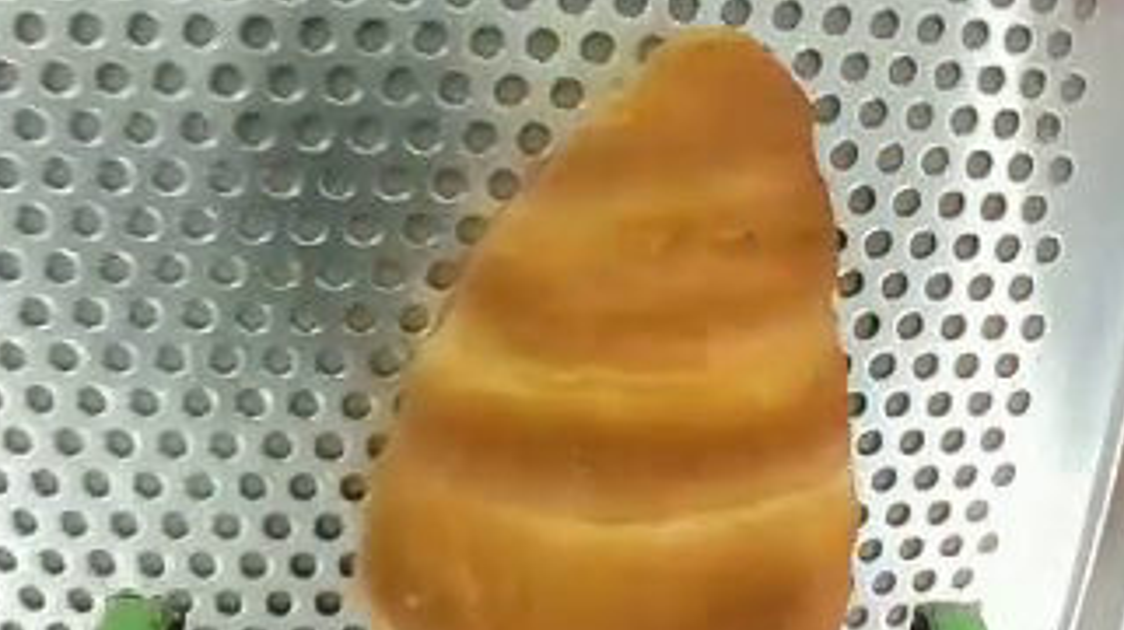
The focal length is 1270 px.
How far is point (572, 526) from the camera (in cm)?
15.6
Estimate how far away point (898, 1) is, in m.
0.188
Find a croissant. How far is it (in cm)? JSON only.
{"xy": [614, 509], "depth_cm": 15.5}
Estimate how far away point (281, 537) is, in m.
0.197
